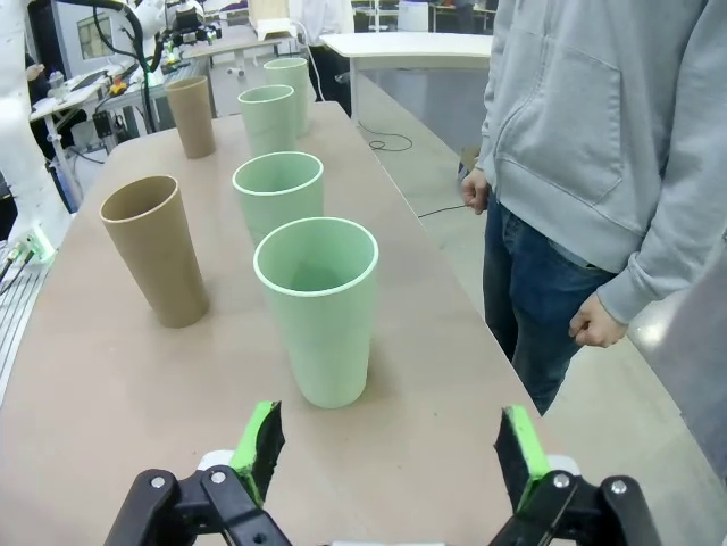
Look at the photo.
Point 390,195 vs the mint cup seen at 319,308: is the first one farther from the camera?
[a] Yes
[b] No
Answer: a
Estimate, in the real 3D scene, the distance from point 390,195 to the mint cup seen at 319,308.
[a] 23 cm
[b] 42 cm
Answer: b
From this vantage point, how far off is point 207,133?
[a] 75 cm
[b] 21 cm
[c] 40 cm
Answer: a
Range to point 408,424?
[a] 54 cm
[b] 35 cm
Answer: b
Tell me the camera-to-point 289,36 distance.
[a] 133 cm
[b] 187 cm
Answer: b
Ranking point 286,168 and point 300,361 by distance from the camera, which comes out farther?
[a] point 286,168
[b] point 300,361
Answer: a
